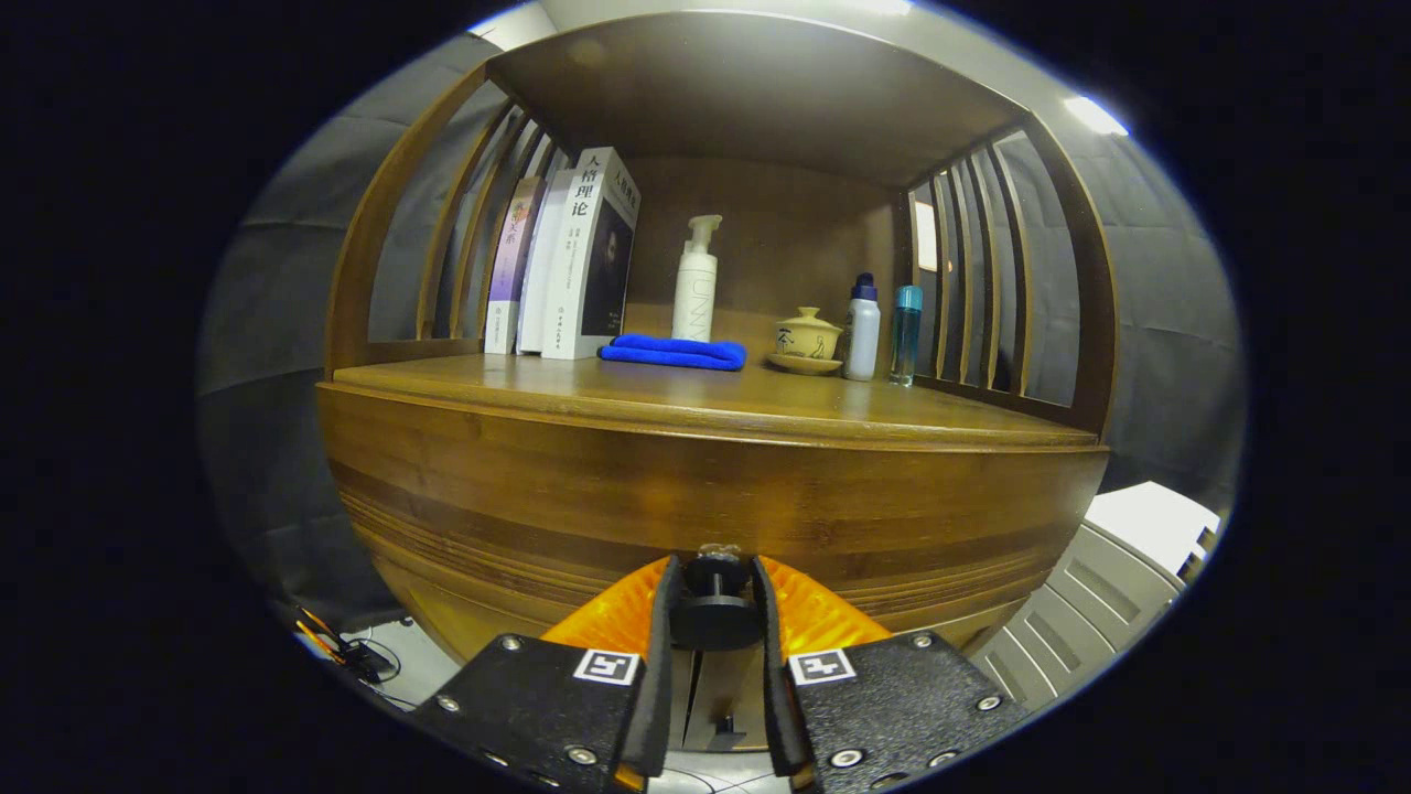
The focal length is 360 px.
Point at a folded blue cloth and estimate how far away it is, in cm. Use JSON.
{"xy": [672, 353], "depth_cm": 34.0}
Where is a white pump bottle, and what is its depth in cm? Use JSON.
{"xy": [696, 281], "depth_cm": 36.7}
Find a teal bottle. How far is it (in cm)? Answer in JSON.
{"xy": [905, 333], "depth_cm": 39.8}
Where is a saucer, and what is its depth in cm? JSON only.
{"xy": [806, 365], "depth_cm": 37.9}
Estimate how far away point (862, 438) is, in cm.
13.6
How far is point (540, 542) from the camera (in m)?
0.140
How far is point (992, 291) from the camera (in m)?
0.266
